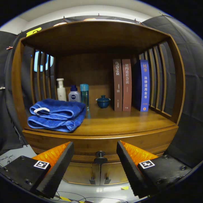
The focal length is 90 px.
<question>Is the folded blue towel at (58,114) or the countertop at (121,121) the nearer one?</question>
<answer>the folded blue towel</answer>
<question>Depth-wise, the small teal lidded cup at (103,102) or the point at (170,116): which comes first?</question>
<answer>the point at (170,116)</answer>
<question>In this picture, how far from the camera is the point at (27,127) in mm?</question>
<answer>~223 millimetres</answer>
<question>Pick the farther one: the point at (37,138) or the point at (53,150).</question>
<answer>the point at (37,138)</answer>
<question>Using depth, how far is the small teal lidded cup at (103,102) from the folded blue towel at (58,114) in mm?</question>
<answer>~228 millimetres</answer>
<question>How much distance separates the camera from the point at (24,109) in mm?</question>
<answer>~231 millimetres</answer>
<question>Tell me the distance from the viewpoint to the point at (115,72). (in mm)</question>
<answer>~376 millimetres</answer>
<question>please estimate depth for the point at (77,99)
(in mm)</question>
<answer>~444 millimetres</answer>
